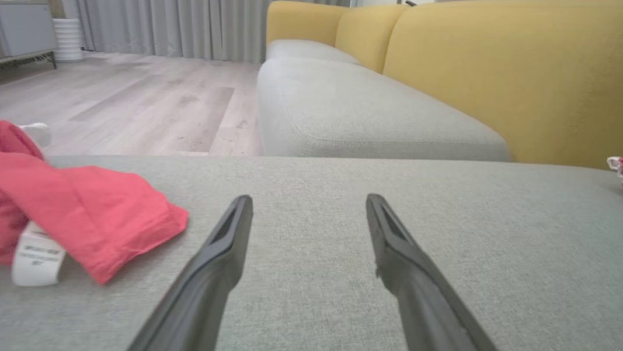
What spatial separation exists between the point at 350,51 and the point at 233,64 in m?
1.559

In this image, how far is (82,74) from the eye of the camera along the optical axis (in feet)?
7.009

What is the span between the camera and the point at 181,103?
1742 millimetres

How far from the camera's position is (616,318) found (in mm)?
189

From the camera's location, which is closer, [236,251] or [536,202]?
[236,251]

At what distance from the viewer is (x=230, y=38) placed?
3.280m

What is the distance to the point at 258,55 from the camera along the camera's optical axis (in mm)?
3407

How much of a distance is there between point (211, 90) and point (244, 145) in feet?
3.326

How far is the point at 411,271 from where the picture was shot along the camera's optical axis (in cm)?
7.5

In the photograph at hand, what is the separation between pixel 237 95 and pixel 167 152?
101.1 cm

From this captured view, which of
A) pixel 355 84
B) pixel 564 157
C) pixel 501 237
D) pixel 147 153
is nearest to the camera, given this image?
pixel 501 237

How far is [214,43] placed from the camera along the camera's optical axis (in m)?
3.275

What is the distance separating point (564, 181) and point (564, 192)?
0.182 ft

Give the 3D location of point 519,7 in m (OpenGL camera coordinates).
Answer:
(0.577, 0.466, -0.780)

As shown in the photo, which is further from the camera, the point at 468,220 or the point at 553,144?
the point at 553,144

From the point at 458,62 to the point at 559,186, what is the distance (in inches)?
28.62

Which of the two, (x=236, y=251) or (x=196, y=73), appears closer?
(x=236, y=251)

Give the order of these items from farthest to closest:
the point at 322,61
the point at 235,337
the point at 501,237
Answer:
1. the point at 322,61
2. the point at 501,237
3. the point at 235,337

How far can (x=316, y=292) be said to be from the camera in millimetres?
186

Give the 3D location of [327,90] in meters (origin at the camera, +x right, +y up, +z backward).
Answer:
(0.043, 0.233, -0.792)

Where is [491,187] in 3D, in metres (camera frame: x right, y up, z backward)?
(0.221, -0.015, -0.349)

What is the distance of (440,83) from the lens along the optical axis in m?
1.059

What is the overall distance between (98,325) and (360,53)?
2031mm
